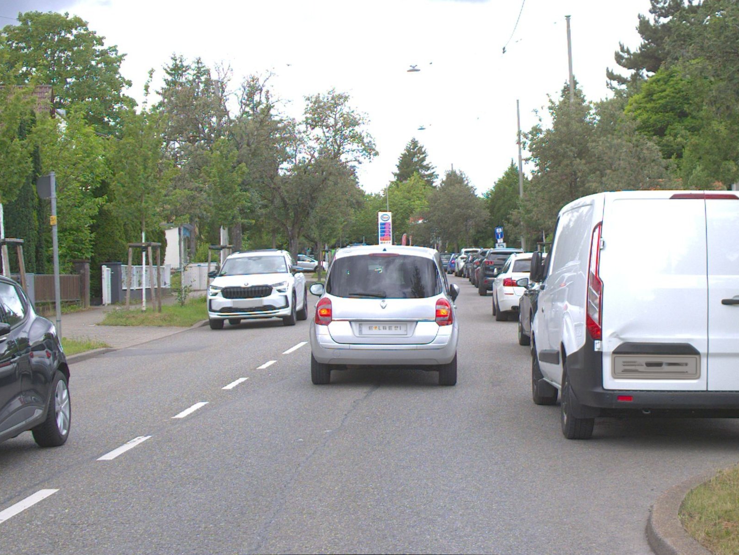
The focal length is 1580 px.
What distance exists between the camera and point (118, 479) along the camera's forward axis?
34.9 feet

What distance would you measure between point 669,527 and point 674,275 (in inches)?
149

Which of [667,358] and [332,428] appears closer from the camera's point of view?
[667,358]

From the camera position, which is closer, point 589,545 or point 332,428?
point 589,545

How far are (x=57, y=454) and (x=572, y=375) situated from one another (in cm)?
431

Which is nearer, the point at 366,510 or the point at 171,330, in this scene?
the point at 366,510

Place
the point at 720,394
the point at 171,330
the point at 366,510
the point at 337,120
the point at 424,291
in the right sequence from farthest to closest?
the point at 337,120 > the point at 171,330 > the point at 424,291 > the point at 720,394 > the point at 366,510

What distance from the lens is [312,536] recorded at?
28.2 feet

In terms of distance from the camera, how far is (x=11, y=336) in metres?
10.9

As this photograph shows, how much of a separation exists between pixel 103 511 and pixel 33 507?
19.2 inches

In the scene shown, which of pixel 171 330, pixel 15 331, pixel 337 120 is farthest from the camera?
pixel 337 120

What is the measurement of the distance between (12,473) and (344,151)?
5818 centimetres

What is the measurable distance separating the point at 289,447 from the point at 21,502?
10.5 feet

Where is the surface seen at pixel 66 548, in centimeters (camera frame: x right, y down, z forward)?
(-157, 140, 823)

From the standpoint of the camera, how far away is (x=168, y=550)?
8.19m

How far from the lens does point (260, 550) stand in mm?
8119

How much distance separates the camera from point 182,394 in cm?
1784

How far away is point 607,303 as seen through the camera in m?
12.0

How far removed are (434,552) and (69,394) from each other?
5149 millimetres

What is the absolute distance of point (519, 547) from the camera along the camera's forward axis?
839cm

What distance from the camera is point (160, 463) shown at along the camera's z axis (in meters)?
11.5

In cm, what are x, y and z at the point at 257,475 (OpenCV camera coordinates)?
(-78, 136, 1100)

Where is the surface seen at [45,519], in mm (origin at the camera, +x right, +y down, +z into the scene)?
(-1869, 1381, 9112)
